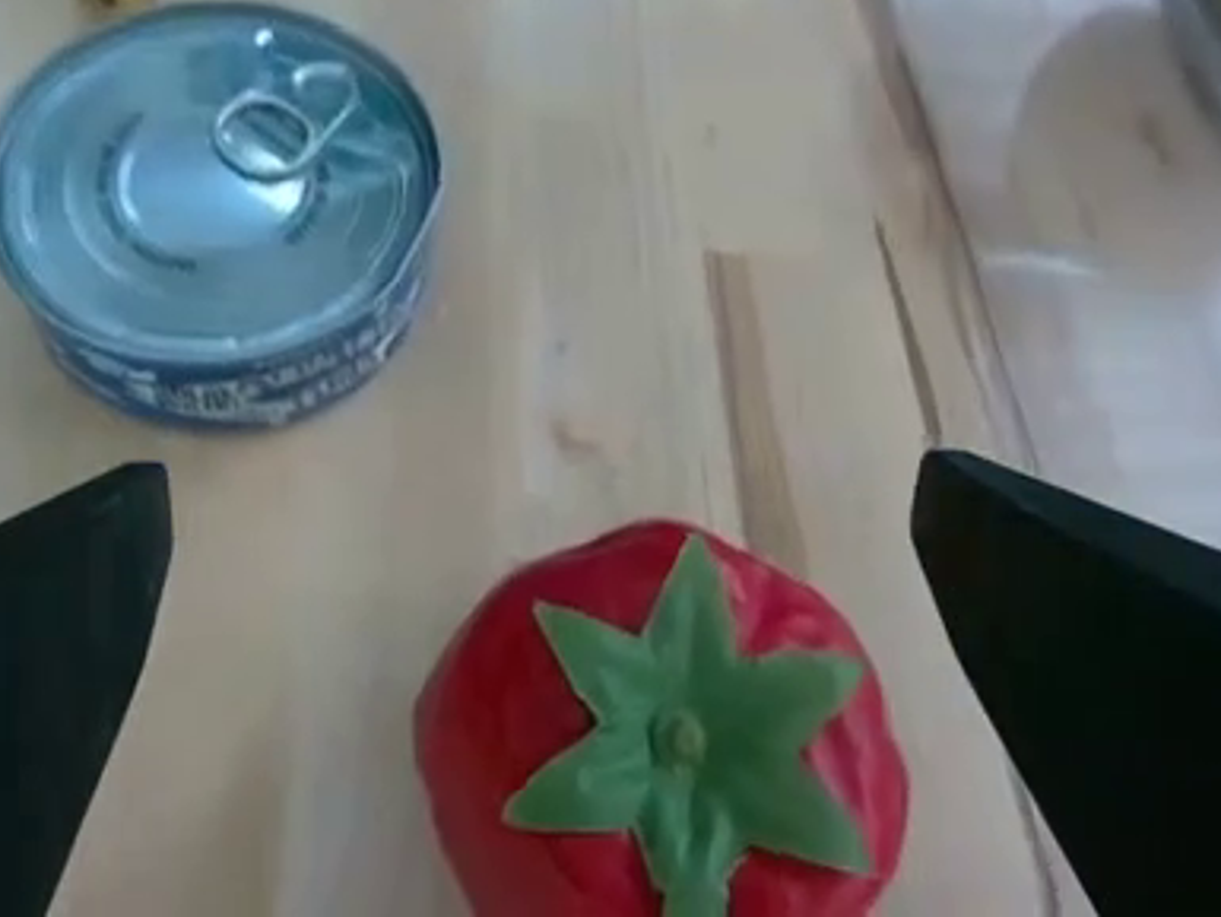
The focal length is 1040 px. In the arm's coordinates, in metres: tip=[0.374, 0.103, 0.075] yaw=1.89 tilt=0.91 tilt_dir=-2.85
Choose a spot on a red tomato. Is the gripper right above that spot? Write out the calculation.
Red tomato: pixel (499, 715)
Where the gripper would land: (544, 595)
Error right in the picture ≈ -0.006 m
Error up in the picture ≈ -0.015 m
Picture right, in the arm's axes = (cos(yaw), sin(yaw)) = (cos(1.89), sin(1.89)) = (-0.314, 0.949)
Picture up, in the arm's axes = (-sin(yaw), cos(yaw)) = (-0.949, -0.314)
Move = error right × picture right + error up × picture up = -0.006 × (-0.314, 0.949) + (-0.015) × (-0.949, -0.314) = (0.016, -0.001) m
Target = tip + move = (0.374, 0.103) + (0.016, -0.001) = (0.390, 0.102) m
Length of the move = √(0.016² + (-0.001)²) = 0.016 m
Lined up (within 0.02 m)? 0.016 < 0.02, so yes
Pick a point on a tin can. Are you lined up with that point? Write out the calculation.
Tin can: pixel (210, 157)
Where the gripper would land: (544, 595)
Error right in the picture ≈ -0.060 m
Error up in the picture ≈ 0.093 m
Picture right, in the arm's axes = (cos(yaw), sin(yaw)) = (cos(1.89), sin(1.89)) = (-0.314, 0.949)
Picture up, in the arm's axes = (-sin(yaw), cos(yaw)) = (-0.949, -0.314)
Move = error right × picture right + error up × picture up = -0.060 × (-0.314, 0.949) + 0.093 × (-0.949, -0.314) = (-0.069, -0.086) m
Target = tip + move = (0.374, 0.103) + (-0.069, -0.086) = (0.305, 0.017) m
Length of the move = √((-0.069)² + (-0.086)²) = 0.110 m
Lined up (within 0.02 m)? 0.110 ≥ 0.02, so no
